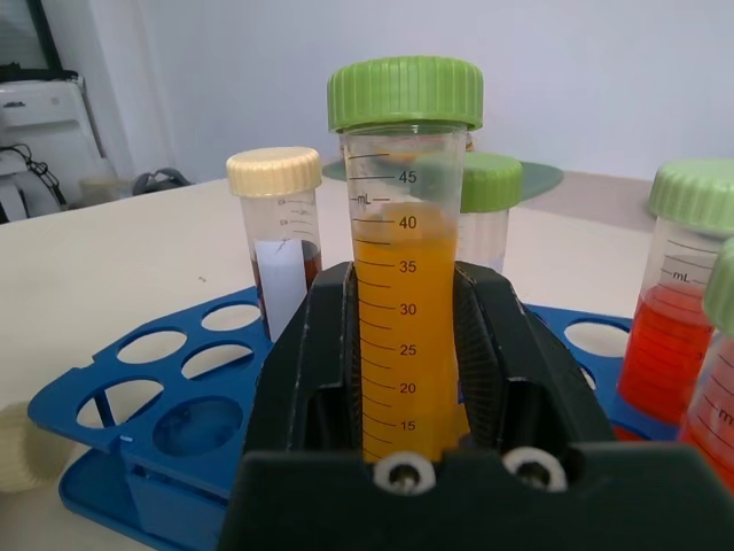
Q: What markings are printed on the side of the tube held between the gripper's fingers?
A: Black graduation lines and numbers
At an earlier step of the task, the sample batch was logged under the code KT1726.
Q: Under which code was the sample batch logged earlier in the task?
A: KT1726
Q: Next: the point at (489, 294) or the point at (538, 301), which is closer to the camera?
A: the point at (489, 294)
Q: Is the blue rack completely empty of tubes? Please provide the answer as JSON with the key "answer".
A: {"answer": "no"}
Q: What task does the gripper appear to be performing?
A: Handling a capped sample tube
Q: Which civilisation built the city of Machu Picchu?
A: Machu Picchu was built by the Inca civilisation.
